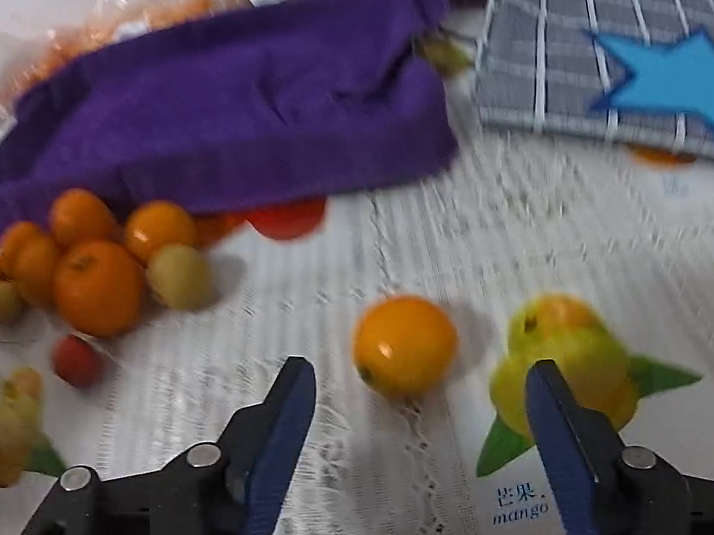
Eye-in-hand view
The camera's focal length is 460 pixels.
Judging sizes from this photo as if everything were the same distance away, would you overestimate or underestimate the size of the blue star relative to the smaller glossy orange citrus fruit at pixel <403, 344>? Underestimate.
If they were exactly equal in size, which would fill less of the frame: the small red fruit at pixel <75, 361> or the blue star? The blue star.
After the small red fruit at pixel <75, 361> and the blue star trade places, the small red fruit at pixel <75, 361> ends up on which side of where it started in the image, right or left? Right.
Seen by the camera, which item is not farther right, the small red fruit at pixel <75, 361> or the blue star? The small red fruit.
